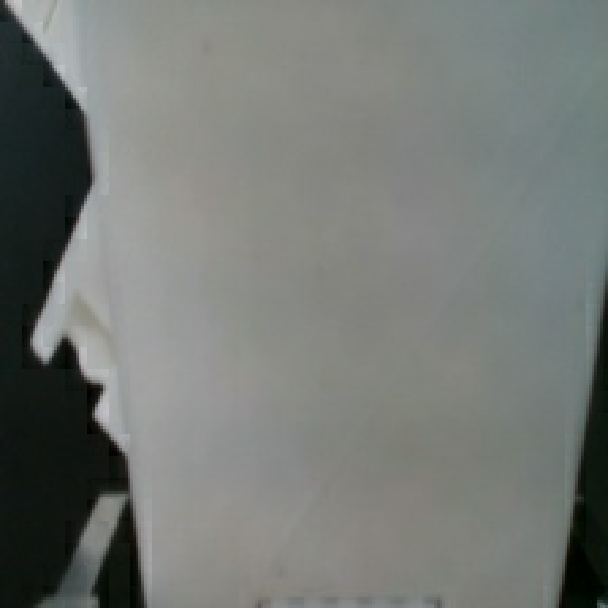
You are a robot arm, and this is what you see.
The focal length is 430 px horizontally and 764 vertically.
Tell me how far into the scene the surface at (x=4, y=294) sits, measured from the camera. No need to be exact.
0.23 m.
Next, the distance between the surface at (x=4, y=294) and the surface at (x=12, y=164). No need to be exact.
0.04 m.
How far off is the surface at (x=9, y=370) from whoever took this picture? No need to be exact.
0.24 m.
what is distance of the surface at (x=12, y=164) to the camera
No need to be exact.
0.21 m.
